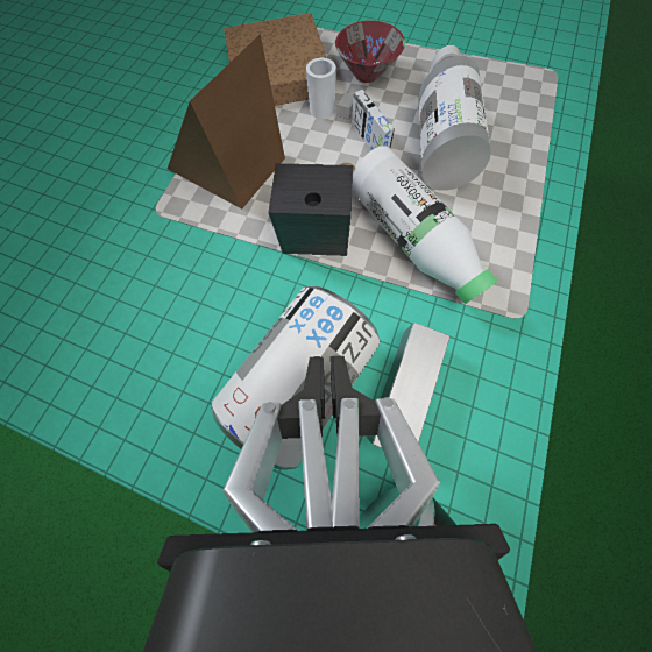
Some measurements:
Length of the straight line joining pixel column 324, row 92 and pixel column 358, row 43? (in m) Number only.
0.11
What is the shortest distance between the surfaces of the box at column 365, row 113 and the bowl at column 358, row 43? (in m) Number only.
0.04
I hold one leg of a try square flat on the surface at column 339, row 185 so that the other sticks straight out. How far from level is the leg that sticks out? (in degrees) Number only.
90
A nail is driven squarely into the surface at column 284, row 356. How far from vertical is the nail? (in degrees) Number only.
12
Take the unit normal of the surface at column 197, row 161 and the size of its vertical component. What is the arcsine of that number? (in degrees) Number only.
0
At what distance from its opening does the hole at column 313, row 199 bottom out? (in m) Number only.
0.01
